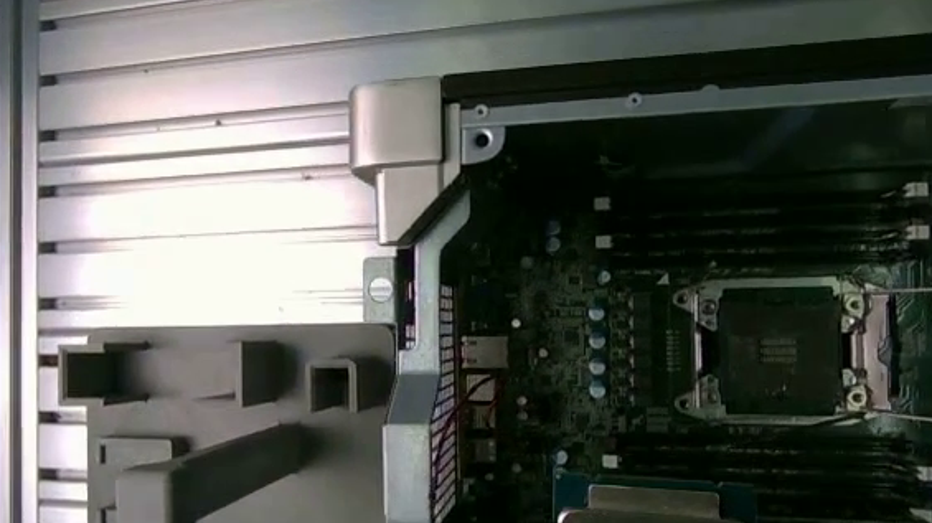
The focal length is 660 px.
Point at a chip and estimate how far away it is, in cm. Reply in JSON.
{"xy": [777, 332], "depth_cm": 33.6}
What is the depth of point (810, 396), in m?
0.332
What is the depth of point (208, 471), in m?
0.304
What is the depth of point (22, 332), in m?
0.464
